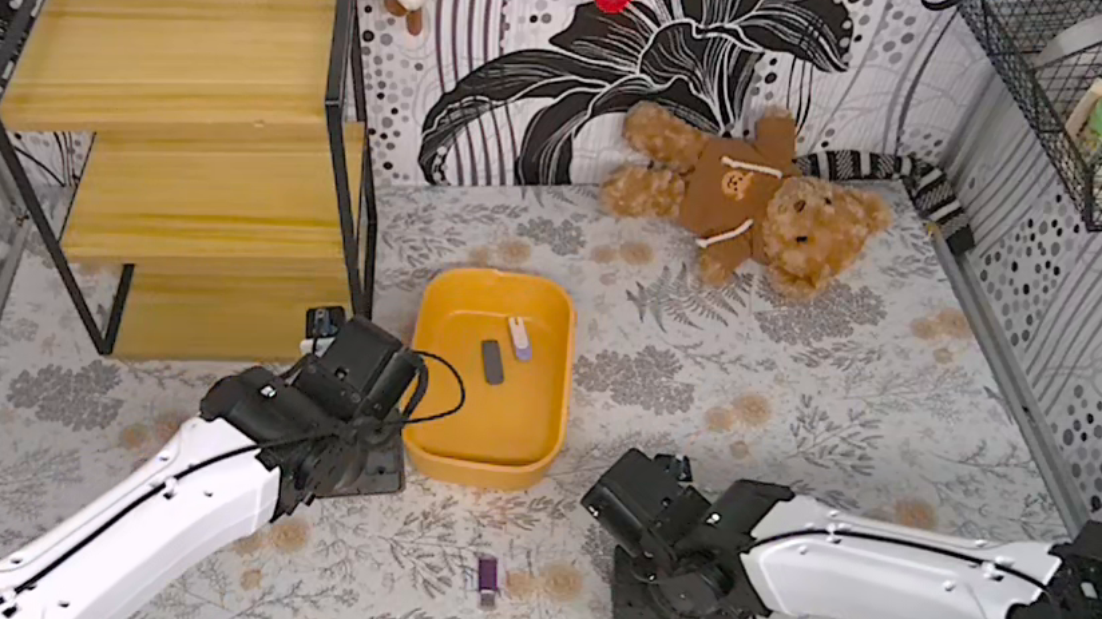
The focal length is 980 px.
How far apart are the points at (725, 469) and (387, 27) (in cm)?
59.9
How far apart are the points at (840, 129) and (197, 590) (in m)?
0.92
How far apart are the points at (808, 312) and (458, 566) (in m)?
0.51
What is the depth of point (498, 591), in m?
0.91
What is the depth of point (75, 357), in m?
1.08
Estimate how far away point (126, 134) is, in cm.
106.7
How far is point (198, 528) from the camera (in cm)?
51.8
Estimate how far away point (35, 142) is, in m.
1.22
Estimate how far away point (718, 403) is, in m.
1.04
